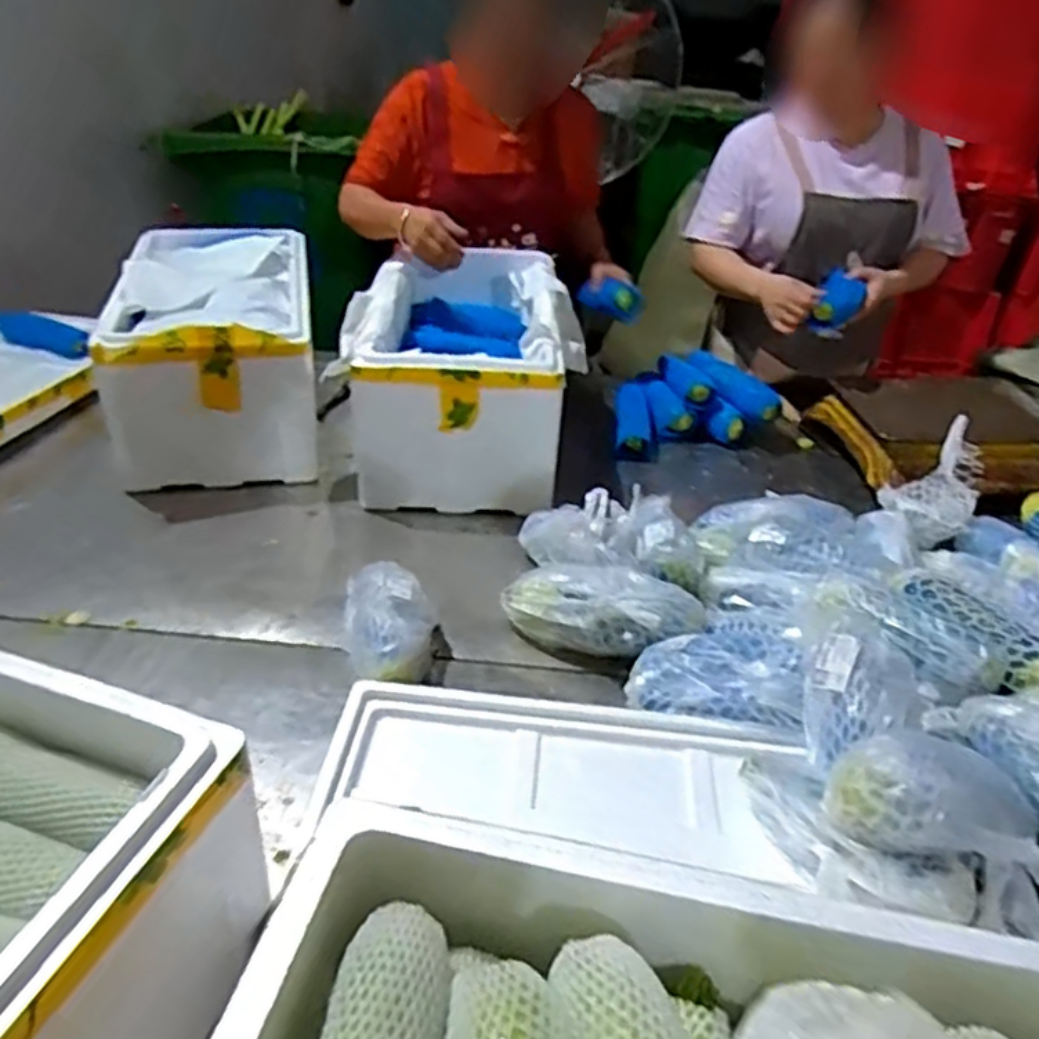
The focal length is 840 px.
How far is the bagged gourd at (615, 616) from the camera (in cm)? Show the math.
Opposite edges: (501, 607), (707, 616)
True size ≈ 24.8 cm
Size in pixels = √((707 − 501)² + (616 − 607)²) = 206 px
Depth = focal length × true size ÷ size in pixels = 840 × 24.8 ÷ 206 = 101.1 cm
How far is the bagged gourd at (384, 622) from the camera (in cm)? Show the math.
Opposite edges: (390, 562), (390, 681)
True size ≈ 13.9 cm
Size in pixels = 681 − 562 = 119 px
Depth = focal length × true size ÷ size in pixels = 840 × 13.9 ÷ 119 = 98.1 cm
